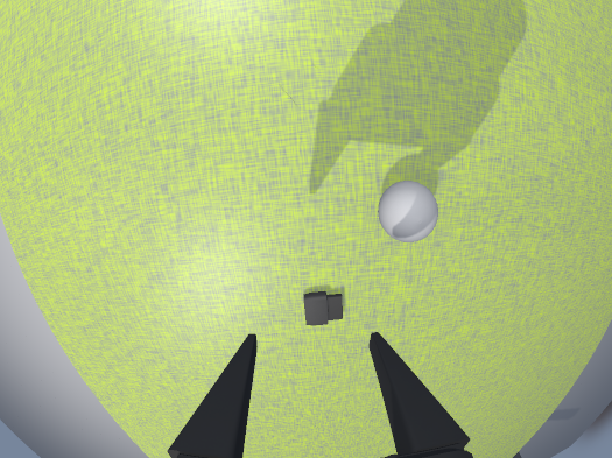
how far left or right do the fingers have to go to be in line with the surface at (x=456, y=261)
Report lengths in cm. Just the number. Count left as positive.
Answer: -12.5
Should the end effector go left or right so it's aligned with the ball?
Answer: right
to reach the surface at (x=319, y=90) the gripper should move how much each direction in its frame
Report lengths in cm. Just the number. Use signs: + is left and up and forward.
Answer: [-0.6, 12.1, 8.2]
